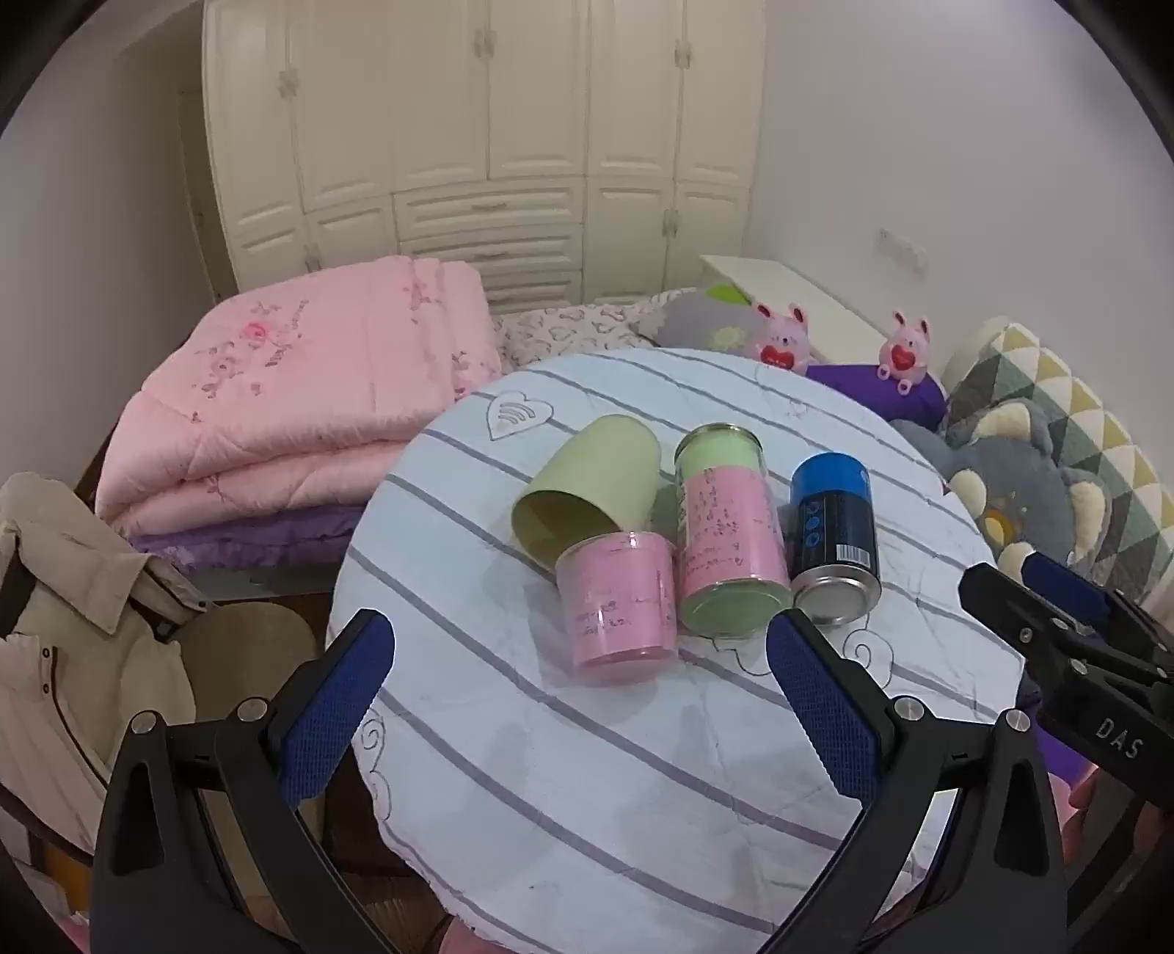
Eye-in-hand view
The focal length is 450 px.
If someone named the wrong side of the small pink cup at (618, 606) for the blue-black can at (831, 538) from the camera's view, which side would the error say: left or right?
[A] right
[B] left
[B] left
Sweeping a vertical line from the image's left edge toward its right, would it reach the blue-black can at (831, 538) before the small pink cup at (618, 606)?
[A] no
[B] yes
[A] no
